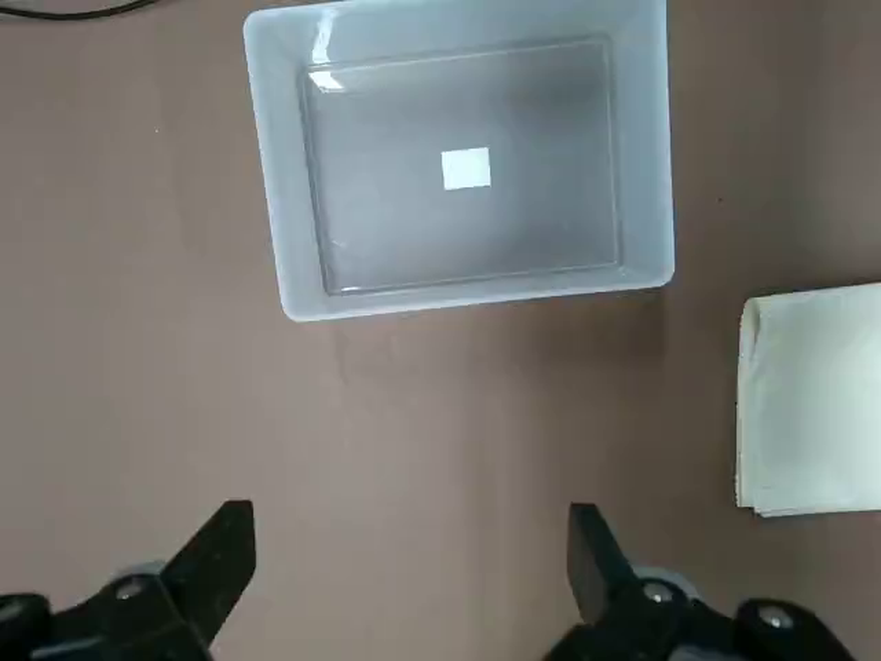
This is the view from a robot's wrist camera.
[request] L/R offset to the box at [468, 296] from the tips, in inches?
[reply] 1.0in right.
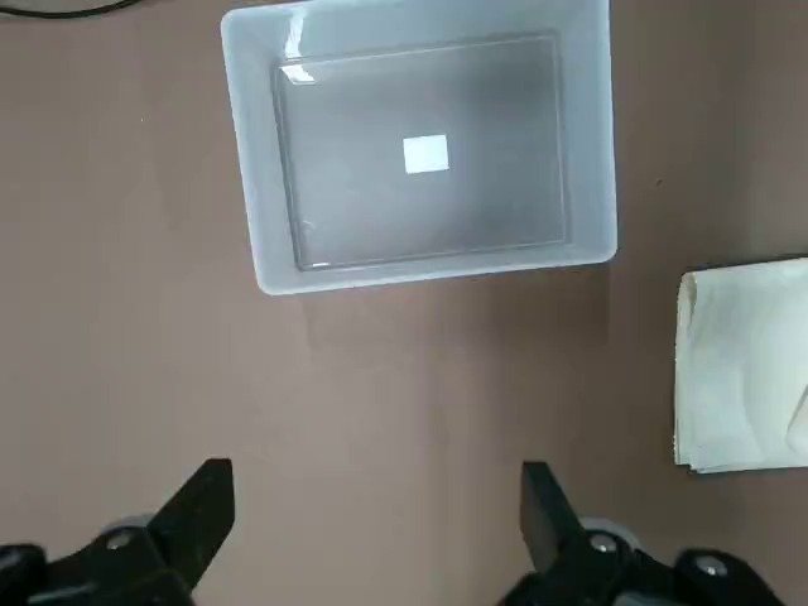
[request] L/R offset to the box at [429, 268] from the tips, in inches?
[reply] 1.0in right.
